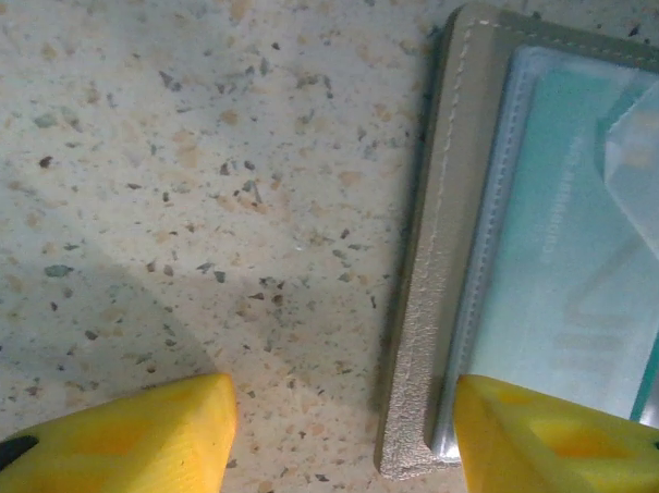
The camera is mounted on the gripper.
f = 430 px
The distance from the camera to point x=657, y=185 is nine centimetres.
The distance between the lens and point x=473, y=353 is ten centimetres.
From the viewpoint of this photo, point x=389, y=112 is nine centimetres away.
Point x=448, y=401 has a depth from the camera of ten centimetres.
